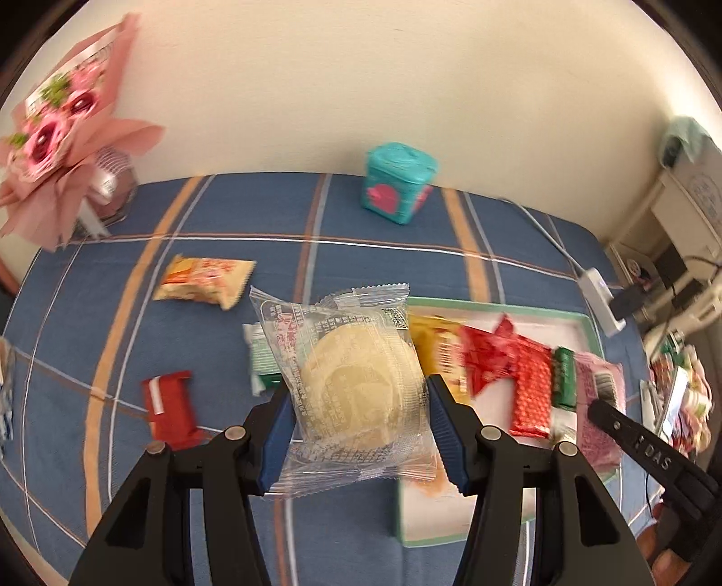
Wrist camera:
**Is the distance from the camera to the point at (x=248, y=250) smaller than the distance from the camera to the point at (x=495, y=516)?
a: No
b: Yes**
a

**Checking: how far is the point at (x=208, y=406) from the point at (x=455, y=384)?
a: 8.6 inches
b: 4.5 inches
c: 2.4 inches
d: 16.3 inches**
a

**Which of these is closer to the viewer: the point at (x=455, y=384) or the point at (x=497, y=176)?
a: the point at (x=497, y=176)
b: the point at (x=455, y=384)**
b

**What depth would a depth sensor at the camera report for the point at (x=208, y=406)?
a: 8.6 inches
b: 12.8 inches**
a

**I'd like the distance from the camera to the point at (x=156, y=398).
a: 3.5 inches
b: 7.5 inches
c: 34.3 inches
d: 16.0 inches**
b

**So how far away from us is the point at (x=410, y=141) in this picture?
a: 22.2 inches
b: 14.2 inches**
b

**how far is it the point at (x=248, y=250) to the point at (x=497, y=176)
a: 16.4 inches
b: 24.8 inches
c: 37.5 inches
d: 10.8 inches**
a

